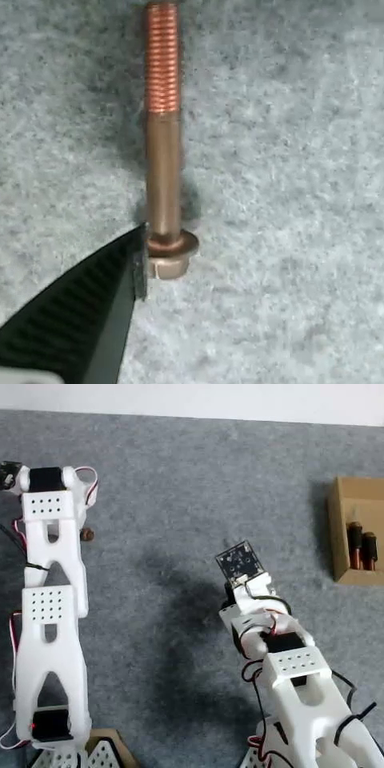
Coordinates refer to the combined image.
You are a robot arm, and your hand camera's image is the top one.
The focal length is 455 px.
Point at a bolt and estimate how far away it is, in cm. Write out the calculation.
Position in the image: (163, 134)
Endpoints: (163, 2), (174, 277)
Size in pixels = √((174 − 163)² + (277 − 2)²) = 275 px
Real size ≈ 7.3 cm
Depth = focal length × real size / size in pixels = 455 × 7.3 / 275 = 12.1 cm
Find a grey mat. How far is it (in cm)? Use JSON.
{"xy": [343, 83], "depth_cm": 13.2}
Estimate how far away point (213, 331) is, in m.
0.155
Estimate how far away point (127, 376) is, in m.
0.155
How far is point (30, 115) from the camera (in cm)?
12.0
